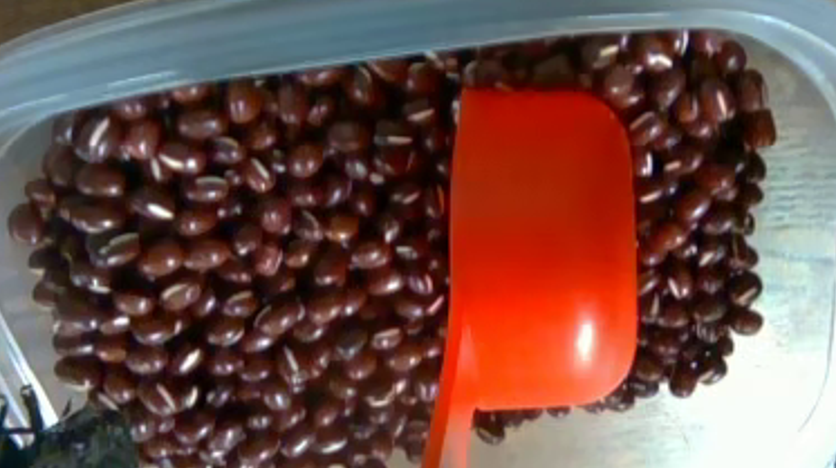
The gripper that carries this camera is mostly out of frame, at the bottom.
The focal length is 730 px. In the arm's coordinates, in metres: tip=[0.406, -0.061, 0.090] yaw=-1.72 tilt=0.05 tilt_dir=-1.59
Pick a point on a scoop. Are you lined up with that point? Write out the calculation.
Scoop: pixel (539, 350)
Going straight down, the gripper lands at: (489, 366)
Error right in the picture ≈ 0.008 m
Error up in the picture ≈ 0.003 m
Picture right, in the arm's axes = (cos(yaw), sin(yaw)) = (cos(-1.72), sin(-1.72)) = (-0.149, -0.989)
Picture up, in the arm's axes = (-sin(yaw), cos(yaw)) = (0.989, -0.149)
Move = error right × picture right + error up × picture up = 0.008 × (-0.149, -0.989) + 0.003 × (0.989, -0.149) = (0.002, -0.008) m
Target = tip + move = (0.406, -0.061) + (0.002, -0.008) = (0.408, -0.069) m
Distance to move = √(0.002² + (-0.008)²) = 0.008 m
Lined up (within 0.02 m)? 0.008 < 0.02, so yes
